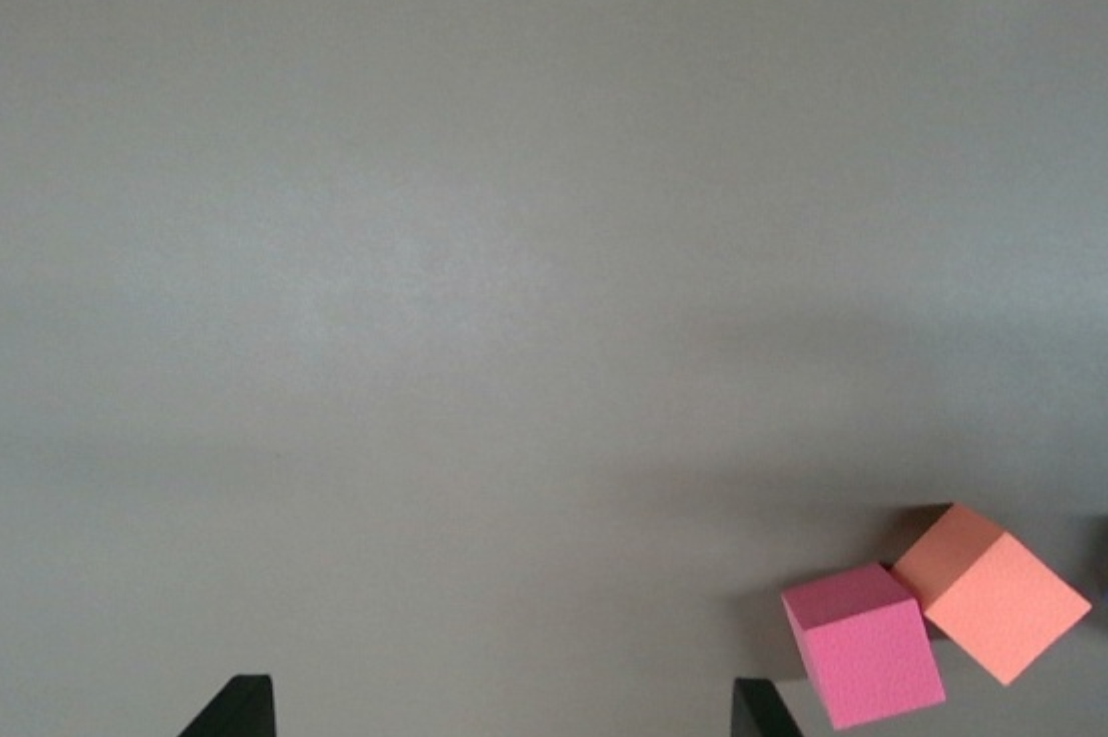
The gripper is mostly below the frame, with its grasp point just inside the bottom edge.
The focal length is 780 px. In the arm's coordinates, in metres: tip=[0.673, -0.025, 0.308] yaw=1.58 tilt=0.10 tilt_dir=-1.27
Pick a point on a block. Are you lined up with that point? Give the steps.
Block: pixel (854, 619)
Where the gripper would land: (584, 470)
Error right in the picture ≈ 0.145 m
Error up in the picture ≈ -0.070 m
Picture right, in the arm's axes = (cos(yaw), sin(yaw)) = (cos(1.58), sin(1.58)) = (-0.009, 1.000)
Picture up, in the arm's axes = (-sin(yaw), cos(yaw)) = (-1.000, -0.009)
Move = error right · picture right + error up · picture up = 0.145 · (-0.009, 1.000) + (-0.070) · (-1.000, -0.009) = (0.069, 0.146) m
Goal = tip + move = (0.673, -0.025) + (0.069, 0.146) = (0.742, 0.121) m
Length of the move = √(0.069² + 0.146²) = 0.161 m
Lined up (within 0.02 m)? 0.161 ≥ 0.02, so no
